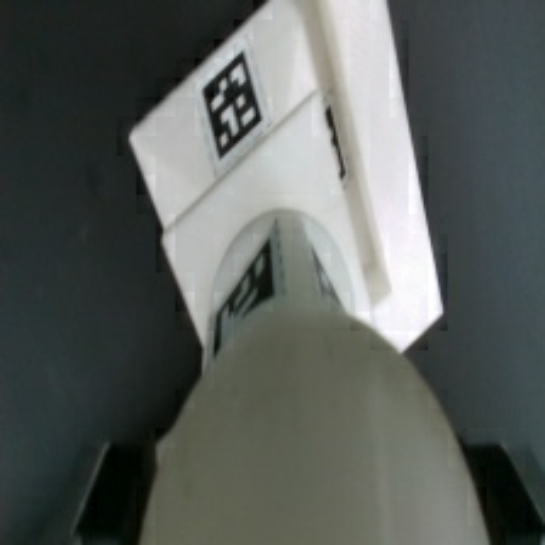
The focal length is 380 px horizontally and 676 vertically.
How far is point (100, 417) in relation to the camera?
20.4 cm

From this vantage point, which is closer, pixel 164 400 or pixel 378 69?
pixel 378 69

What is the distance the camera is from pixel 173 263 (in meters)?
0.124

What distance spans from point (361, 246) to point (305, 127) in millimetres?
76

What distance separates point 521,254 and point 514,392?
0.174 ft

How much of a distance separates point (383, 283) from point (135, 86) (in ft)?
0.404

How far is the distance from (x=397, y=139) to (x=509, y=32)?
0.077 metres

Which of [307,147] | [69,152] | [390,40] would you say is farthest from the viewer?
[69,152]

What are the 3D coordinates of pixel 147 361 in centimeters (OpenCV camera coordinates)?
(-6.7, 2.7, 20.1)

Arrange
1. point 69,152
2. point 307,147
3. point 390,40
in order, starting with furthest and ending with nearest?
point 69,152
point 390,40
point 307,147

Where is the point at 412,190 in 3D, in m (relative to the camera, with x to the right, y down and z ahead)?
(0.059, -0.019, 0.166)

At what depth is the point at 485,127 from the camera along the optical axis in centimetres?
19.7

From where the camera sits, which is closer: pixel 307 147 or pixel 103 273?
pixel 307 147

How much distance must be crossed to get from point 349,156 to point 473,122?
0.070 meters

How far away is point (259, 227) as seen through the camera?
0.407 feet

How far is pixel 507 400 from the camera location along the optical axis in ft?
0.780

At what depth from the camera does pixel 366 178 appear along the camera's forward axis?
16.2 cm

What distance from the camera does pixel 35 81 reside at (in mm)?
165

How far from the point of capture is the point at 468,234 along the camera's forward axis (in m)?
0.209

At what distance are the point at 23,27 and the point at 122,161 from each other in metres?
0.048

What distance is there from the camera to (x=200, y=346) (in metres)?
0.203

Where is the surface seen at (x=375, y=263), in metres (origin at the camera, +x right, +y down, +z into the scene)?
(0.048, -0.001, 0.184)

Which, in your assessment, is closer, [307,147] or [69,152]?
[307,147]
